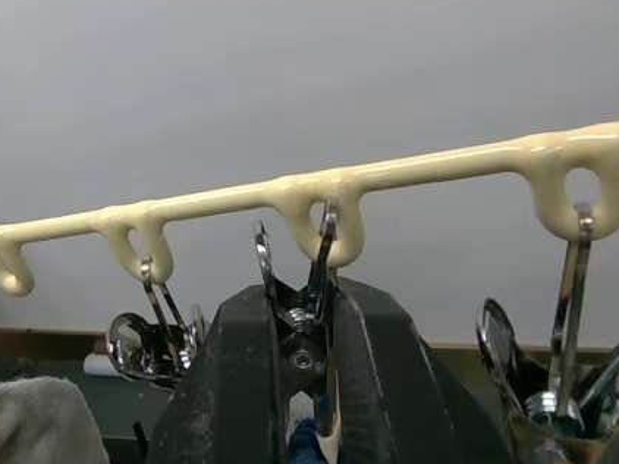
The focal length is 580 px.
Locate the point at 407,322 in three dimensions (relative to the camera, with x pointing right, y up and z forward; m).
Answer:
(0.014, -0.013, 0.082)

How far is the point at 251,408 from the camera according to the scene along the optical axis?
6.6 cm

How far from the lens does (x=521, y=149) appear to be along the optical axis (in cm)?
11.6

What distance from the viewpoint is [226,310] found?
84 millimetres

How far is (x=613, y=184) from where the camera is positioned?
0.382 ft

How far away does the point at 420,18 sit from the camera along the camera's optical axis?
0.717 meters

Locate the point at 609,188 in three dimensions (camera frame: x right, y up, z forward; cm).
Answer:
(5.9, 0.9, 11.9)

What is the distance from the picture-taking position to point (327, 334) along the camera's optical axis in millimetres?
100

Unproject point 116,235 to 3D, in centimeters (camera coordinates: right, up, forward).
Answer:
(-4.8, -0.1, 13.7)

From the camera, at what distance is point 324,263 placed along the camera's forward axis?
0.110 m

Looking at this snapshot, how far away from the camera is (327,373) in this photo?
0.099 metres

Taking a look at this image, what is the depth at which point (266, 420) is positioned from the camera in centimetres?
6.4
